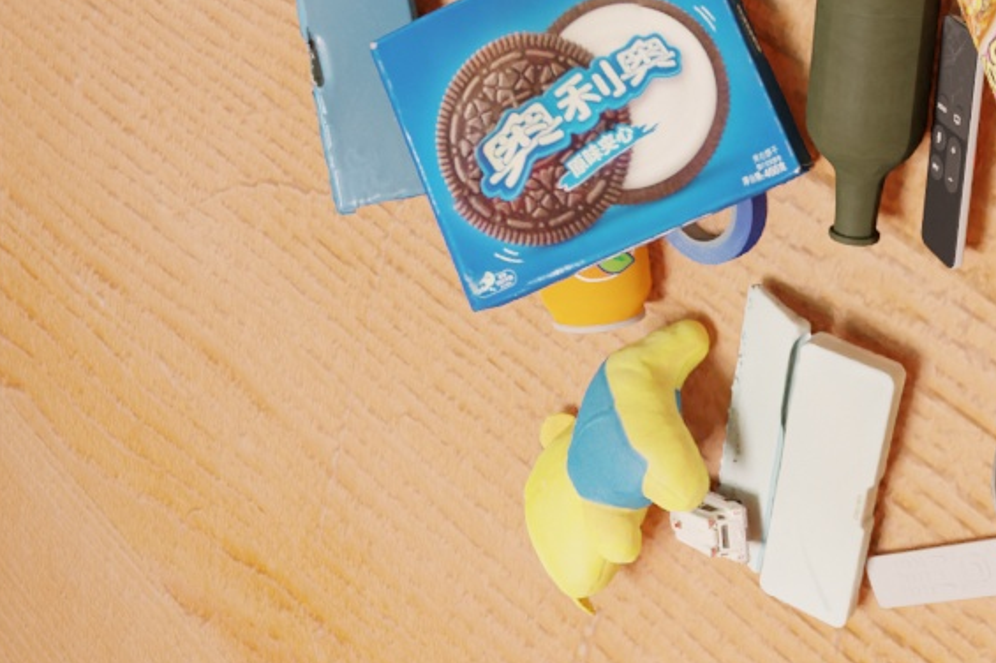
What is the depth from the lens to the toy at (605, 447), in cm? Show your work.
Opposite edges: (711, 346), (527, 533)
Real size parallel to the image plane ≈ 18.5 cm
Size in the image = √((711 - 527)² + (533 - 346)²) = 262 px
Focal length ≈ 1620 px
Distance from the camera = focal length × real size / size in the image = 1620 × 18.5 / 262 = 114.4 cm
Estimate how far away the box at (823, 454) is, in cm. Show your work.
Opposite edges: (757, 284), (841, 626)
Real size parallel to the image plane ≈ 23.1 cm
Size in the image = √((841 - 757)² + (626 - 284)²) = 352 px
Distance from the camera = focal length × real size / size in the image = 1620 × 23.1 / 352 = 106.3 cm
